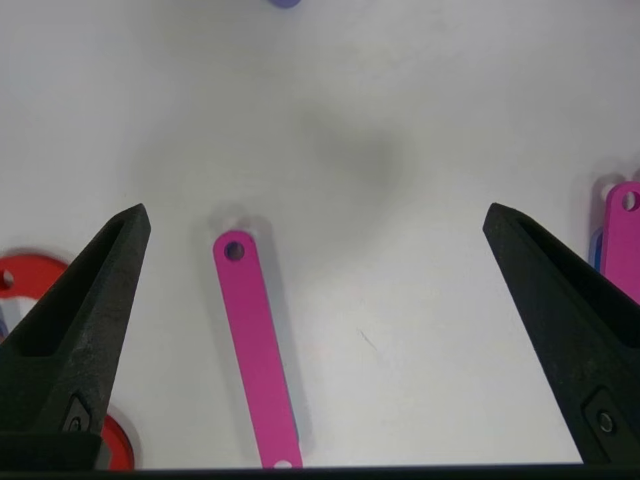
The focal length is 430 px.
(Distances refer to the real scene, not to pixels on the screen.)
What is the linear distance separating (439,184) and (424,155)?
0.02 metres

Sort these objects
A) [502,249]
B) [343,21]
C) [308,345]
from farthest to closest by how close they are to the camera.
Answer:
[308,345] > [343,21] > [502,249]

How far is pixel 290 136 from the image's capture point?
203 mm

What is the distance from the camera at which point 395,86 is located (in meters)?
0.20

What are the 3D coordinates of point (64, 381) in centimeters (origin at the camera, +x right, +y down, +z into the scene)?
(-4.3, 2.4, 6.9)

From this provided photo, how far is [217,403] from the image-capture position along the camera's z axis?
218mm

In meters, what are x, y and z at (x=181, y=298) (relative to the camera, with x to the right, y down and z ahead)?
(-0.069, 0.029, 0.209)

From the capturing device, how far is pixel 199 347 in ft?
0.70

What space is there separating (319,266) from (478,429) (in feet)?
0.41

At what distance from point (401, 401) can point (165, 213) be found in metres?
0.15

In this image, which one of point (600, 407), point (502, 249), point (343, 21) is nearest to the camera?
point (600, 407)

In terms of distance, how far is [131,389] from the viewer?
21.3cm

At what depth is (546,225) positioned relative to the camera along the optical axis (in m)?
0.22

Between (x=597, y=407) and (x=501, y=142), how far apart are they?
156 mm

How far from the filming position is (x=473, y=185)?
21.5cm

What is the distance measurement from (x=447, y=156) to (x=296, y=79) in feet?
0.27

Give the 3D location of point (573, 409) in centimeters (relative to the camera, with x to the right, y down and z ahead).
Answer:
(5.1, 3.4, 9.0)

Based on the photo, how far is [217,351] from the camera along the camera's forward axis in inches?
8.44

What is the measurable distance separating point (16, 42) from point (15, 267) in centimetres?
10.4

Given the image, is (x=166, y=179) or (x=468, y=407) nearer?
(x=166, y=179)

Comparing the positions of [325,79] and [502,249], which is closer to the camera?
[502,249]

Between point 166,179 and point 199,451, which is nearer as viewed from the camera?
point 166,179

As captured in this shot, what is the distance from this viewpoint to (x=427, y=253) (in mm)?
218
